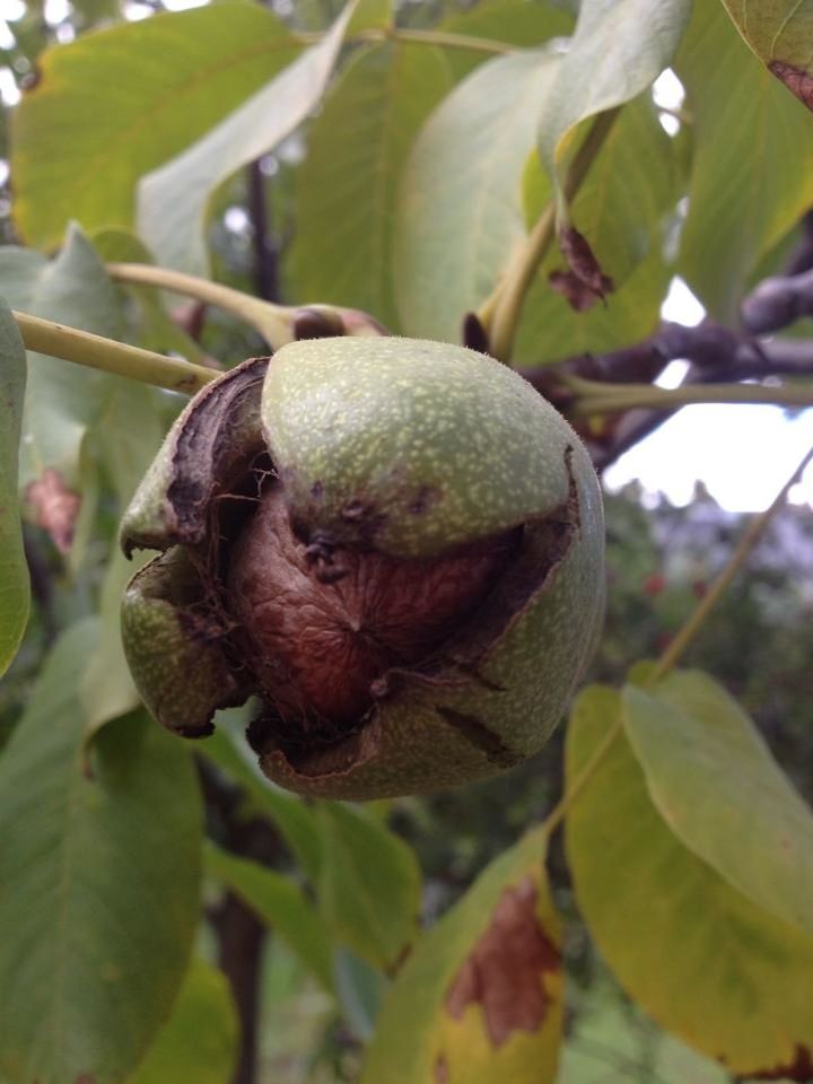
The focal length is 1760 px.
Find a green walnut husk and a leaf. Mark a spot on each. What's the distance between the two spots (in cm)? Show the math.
Green walnut husk: pixel (369, 565), depth ≈ 17.0 cm
Leaf: pixel (465, 193), depth ≈ 26.3 cm
Difference in the image plane ≈ 5.6 cm
Depth difference = 26.3 - 17.0 = 9.3 cm
Distance = √(difference in the image plane² + depth difference²) = √(5.6² + 9.3²) = 10.9 cm
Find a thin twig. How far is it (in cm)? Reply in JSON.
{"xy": [112, 356], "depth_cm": 18.7}
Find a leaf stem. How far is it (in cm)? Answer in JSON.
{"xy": [536, 246], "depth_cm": 22.1}
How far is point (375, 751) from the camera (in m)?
0.171
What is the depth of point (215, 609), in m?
0.177
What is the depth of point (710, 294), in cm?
26.1
